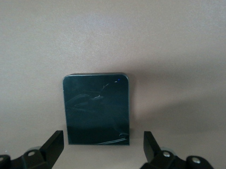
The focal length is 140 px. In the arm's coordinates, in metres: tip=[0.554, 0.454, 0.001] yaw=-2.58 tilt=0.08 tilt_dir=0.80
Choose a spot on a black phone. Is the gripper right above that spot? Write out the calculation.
Black phone: pixel (96, 109)
Going straight down, the gripper lands at: (104, 134)
Error right in the picture ≈ -0.008 m
Error up in the picture ≈ 0.034 m
Picture right, in the arm's axes = (cos(yaw), sin(yaw)) = (cos(-2.58), sin(-2.58)) = (-0.846, -0.533)
Picture up, in the arm's axes = (-sin(yaw), cos(yaw)) = (0.533, -0.846)
Move = error right × picture right + error up × picture up = -0.008 × (-0.846, -0.533) + 0.034 × (0.533, -0.846) = (0.025, -0.025) m
Target = tip + move = (0.554, 0.454) + (0.025, -0.025) = (0.579, 0.429) m
Distance to move = √(0.025² + (-0.025)²) = 0.035 m
Lined up (within 0.02 m)? 0.035 ≥ 0.02, so no
